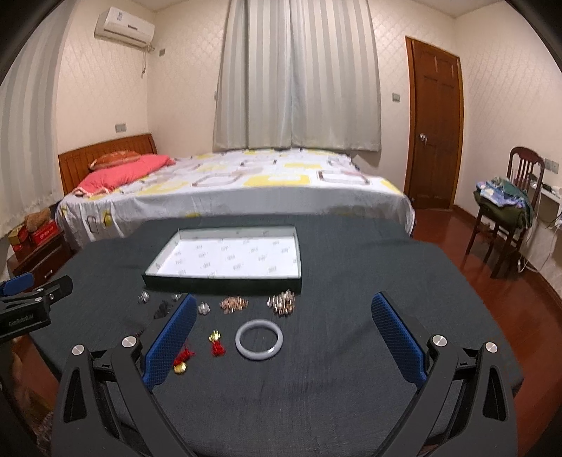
Prompt: Work out whether pixel column 332, row 268 or the table at column 368, row 368 is the more distant one.
Response: pixel column 332, row 268

Prompt: Quick one: depth of pixel column 149, row 108, in cm? Round it. Just the number.
Response: 182

Prompt: From the camera's viewpoint, is pixel column 390, row 112 closer in than pixel column 290, row 312? (Y/N)
Response: N.

Prompt: Depth to pixel column 423, row 204, please. Answer in cm. Round it. Just the number.
Response: 215

Prompt: How far is pixel column 375, row 248 from where the picture was taken, in cm? Round it. Just the number.
Response: 50

